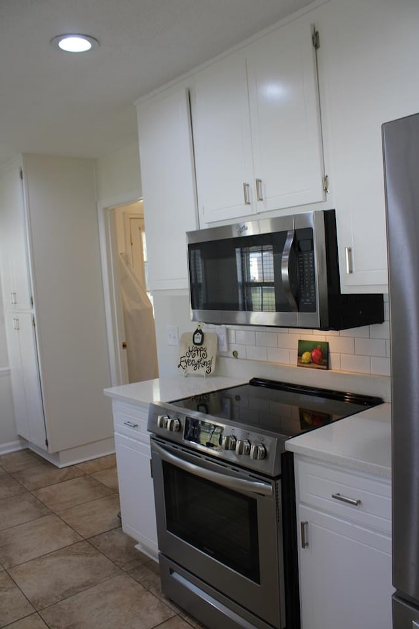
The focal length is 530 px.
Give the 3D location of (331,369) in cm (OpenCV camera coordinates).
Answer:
(56, 25, 244)

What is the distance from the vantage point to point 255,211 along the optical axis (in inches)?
91.7

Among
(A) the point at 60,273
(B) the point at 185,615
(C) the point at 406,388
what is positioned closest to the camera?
(C) the point at 406,388

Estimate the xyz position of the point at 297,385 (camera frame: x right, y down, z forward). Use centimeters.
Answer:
(43, 34, 257)

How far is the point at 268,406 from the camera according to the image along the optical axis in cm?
234

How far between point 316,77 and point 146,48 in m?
0.76

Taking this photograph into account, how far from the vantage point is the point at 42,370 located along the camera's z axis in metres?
4.13

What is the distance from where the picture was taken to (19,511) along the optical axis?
11.7 feet

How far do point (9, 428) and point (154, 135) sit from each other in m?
3.20

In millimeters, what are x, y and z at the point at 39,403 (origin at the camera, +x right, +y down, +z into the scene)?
(-1352, 711, 4230)

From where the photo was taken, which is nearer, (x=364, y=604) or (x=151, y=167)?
(x=364, y=604)

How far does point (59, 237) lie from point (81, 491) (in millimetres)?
1930

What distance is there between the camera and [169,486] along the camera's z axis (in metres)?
2.44

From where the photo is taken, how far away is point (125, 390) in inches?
113

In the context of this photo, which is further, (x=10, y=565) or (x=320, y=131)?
(x=10, y=565)

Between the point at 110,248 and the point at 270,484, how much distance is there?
9.62 feet

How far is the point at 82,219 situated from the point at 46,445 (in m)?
1.84

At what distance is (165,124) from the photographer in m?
2.74

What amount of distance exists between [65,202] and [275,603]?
3295mm

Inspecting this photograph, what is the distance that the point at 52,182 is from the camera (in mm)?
4133

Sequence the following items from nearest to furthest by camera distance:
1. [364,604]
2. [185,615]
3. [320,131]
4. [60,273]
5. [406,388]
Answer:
1. [406,388]
2. [364,604]
3. [320,131]
4. [185,615]
5. [60,273]

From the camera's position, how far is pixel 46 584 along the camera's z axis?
8.89 ft

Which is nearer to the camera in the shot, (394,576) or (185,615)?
(394,576)
